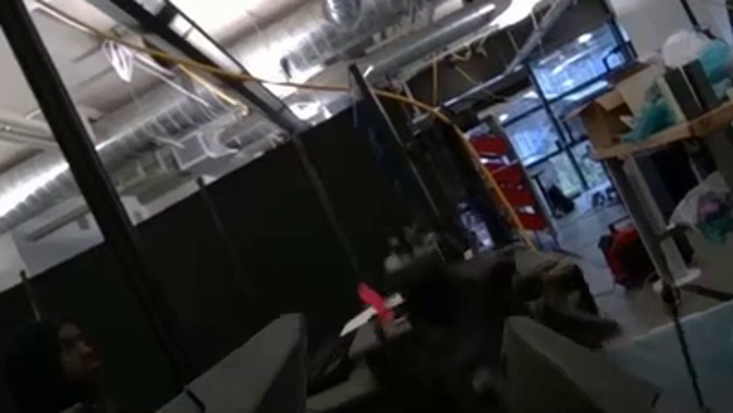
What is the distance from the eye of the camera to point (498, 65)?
5750 millimetres

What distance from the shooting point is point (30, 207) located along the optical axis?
4.631 metres

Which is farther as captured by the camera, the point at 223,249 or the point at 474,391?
the point at 223,249

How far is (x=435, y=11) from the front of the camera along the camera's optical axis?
556.8 centimetres

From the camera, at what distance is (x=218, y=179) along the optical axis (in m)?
2.930

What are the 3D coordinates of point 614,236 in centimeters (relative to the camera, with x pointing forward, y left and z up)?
(429.4, -174.7, -22.0)

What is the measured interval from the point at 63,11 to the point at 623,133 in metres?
3.064

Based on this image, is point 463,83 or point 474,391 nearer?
point 474,391

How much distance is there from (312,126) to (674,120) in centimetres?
162.7

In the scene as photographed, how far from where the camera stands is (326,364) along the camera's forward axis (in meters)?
1.449

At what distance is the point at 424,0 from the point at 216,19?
170.1cm

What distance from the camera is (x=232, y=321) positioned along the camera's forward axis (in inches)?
109.40

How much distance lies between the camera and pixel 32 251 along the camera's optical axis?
4950 mm

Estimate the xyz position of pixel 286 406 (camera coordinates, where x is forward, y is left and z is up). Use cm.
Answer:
(8.6, 1.2, -2.9)

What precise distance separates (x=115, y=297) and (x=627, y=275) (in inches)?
132.71

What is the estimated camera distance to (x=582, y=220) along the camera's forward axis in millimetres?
5324

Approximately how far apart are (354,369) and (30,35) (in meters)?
0.910

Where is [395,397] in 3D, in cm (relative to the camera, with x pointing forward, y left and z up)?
(121.6, -5.8, -39.3)

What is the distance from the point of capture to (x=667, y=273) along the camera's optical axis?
3.709 m

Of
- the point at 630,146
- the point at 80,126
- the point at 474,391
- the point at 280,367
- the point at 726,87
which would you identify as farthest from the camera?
the point at 630,146

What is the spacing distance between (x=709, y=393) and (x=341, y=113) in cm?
242.4

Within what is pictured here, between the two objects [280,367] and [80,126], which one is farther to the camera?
[80,126]

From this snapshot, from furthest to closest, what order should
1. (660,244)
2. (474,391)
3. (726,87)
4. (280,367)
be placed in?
(660,244), (726,87), (474,391), (280,367)
